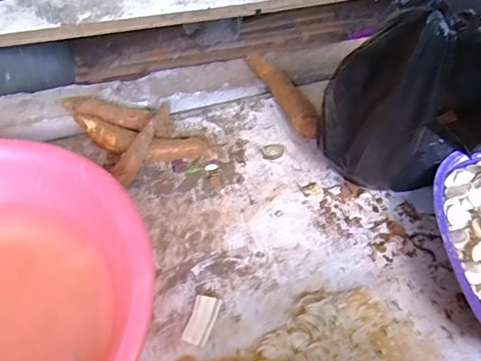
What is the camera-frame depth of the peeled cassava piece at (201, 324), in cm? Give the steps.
Edges: (210, 296), (192, 344)
True size parallel to the image plane ≈ 6.1 cm
Apparent size = √((210 − 192)² + (344 − 296)²) = 51 px
Focal length ≈ 460 px
Distance from the camera = focal length × true size ÷ apparent size = 460 × 6.1 ÷ 51 = 55.0 cm
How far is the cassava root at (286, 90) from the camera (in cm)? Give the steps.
Edges: (254, 52), (315, 138)
True size parallel to the image plane ≈ 17.0 cm
Apparent size = √((315 − 254)² + (138 − 52)²) = 105 px
Distance from the camera = focal length × true size ÷ apparent size = 460 × 17.0 ÷ 105 = 74.5 cm
